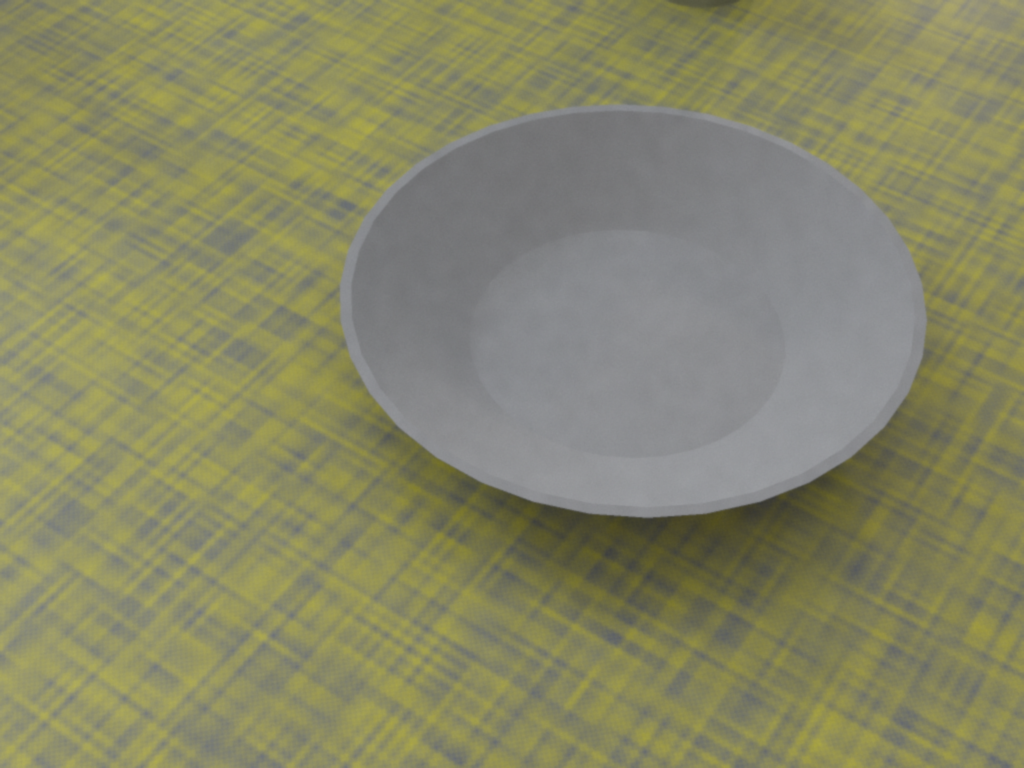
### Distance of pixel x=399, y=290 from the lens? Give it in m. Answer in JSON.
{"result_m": 0.413}

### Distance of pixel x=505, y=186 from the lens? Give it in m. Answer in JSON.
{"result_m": 0.443}

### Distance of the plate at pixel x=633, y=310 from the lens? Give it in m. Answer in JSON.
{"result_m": 0.424}

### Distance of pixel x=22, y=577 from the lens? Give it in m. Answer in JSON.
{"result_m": 0.369}

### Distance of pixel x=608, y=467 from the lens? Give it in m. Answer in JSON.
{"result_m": 0.382}

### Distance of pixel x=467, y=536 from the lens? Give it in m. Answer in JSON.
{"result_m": 0.377}

